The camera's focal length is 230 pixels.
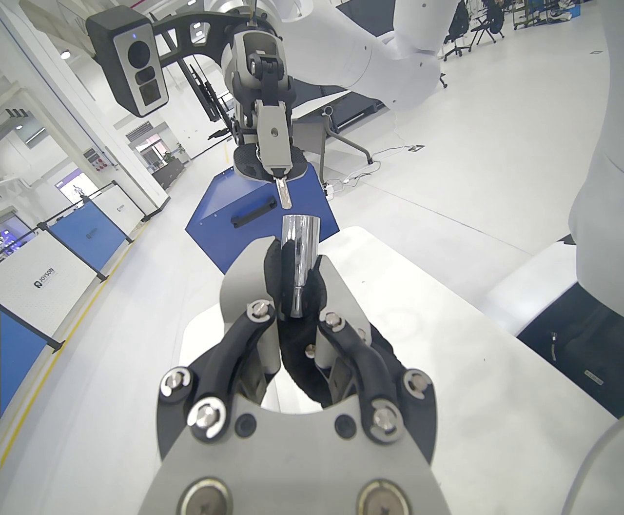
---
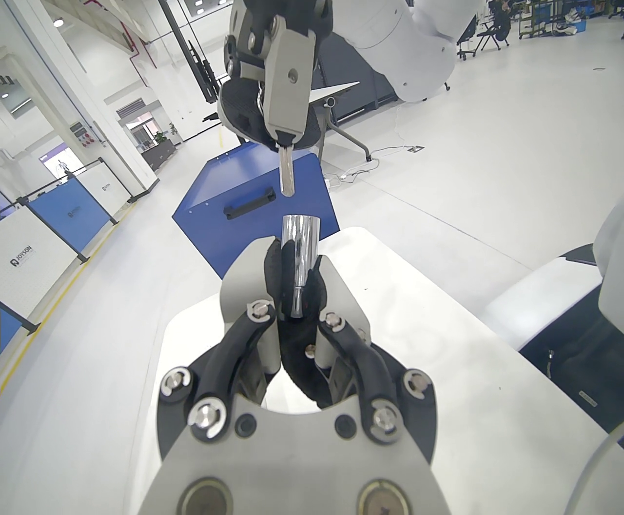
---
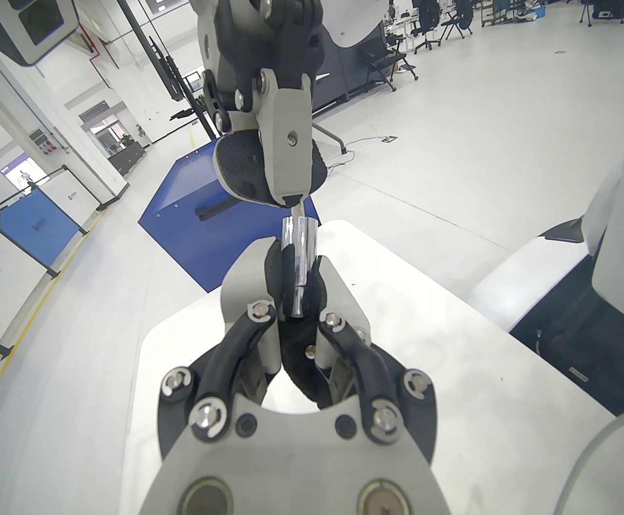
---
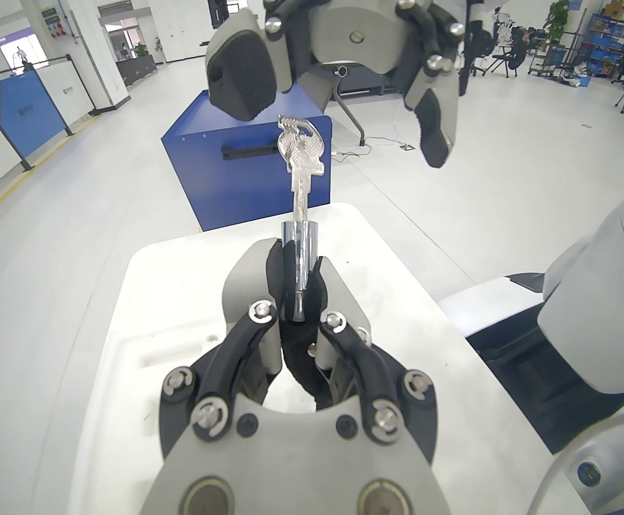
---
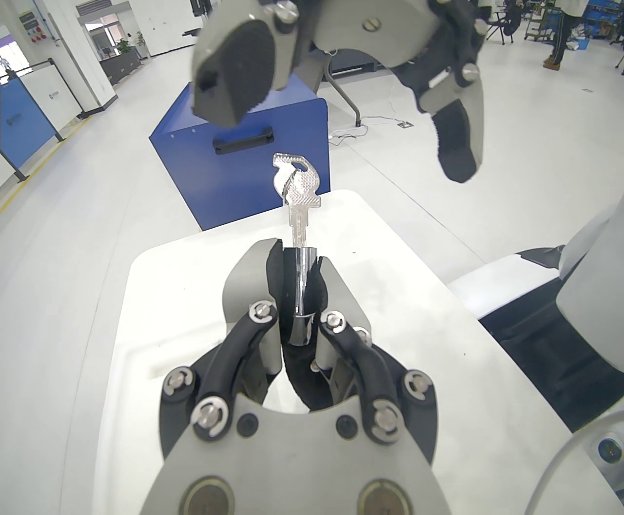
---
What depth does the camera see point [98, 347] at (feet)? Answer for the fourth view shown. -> 3.5
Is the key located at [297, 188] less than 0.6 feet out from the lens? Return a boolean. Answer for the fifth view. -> true
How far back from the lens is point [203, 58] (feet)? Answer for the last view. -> 0.3
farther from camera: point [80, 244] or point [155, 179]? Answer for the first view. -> point [155, 179]
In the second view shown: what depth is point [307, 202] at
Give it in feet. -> 2.1
